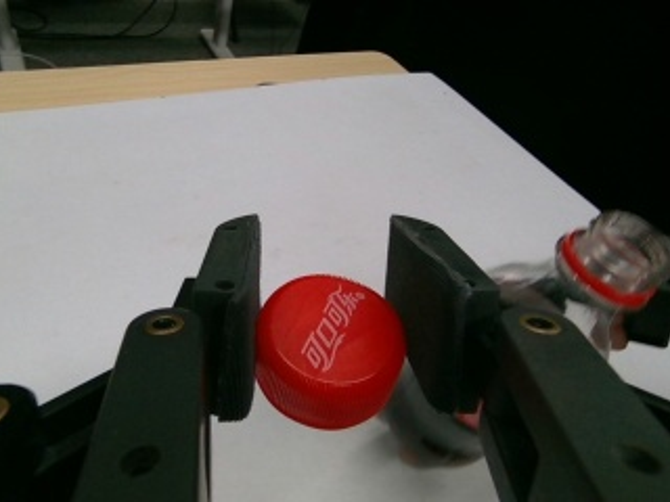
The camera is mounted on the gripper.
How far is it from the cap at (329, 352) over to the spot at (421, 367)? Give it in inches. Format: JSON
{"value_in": 0.8}

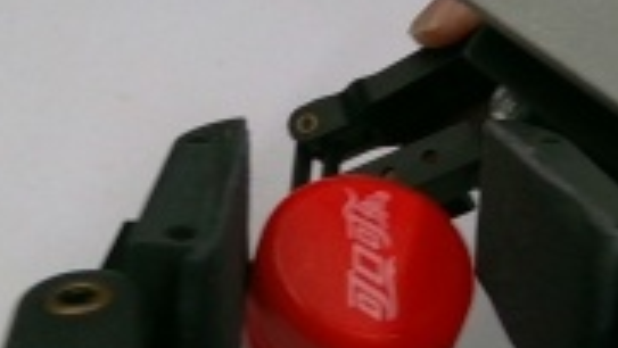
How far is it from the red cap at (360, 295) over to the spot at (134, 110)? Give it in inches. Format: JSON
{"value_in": 11.5}

